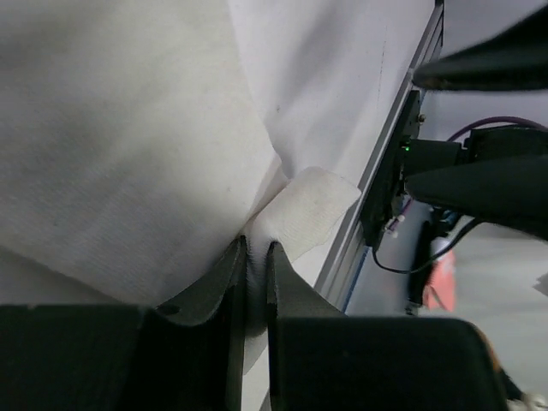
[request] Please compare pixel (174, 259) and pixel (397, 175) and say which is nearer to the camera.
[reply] Pixel (174, 259).
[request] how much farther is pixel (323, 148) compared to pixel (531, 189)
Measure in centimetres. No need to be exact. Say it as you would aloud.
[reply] Ten centimetres.
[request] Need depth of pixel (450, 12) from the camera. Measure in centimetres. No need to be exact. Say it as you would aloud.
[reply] Fifty centimetres.
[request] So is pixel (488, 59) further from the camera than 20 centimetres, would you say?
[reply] No.
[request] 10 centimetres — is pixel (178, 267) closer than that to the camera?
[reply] No.
